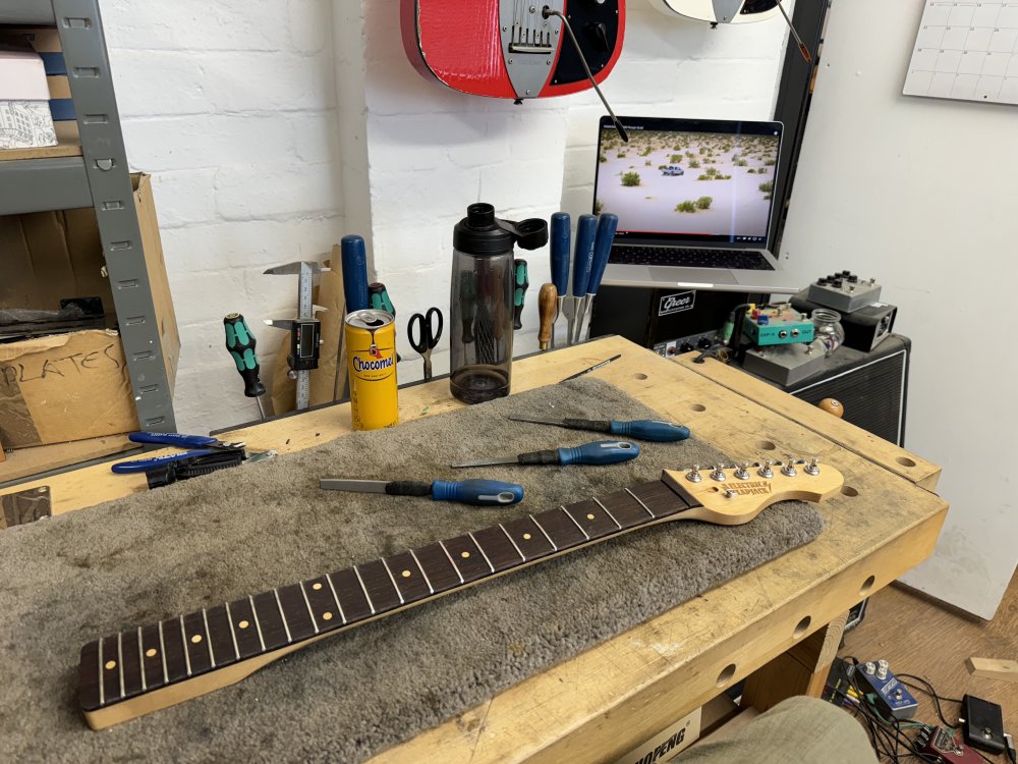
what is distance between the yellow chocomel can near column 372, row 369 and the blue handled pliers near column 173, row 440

0.7 feet.

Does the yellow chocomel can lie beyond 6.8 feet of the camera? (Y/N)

N.

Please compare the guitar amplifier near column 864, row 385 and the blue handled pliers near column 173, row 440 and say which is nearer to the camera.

The blue handled pliers.

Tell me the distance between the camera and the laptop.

4.8 feet.

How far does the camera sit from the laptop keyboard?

4.8 feet.

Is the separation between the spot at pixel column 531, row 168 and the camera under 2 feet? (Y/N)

N.

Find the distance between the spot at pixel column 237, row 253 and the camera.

4.3 feet.

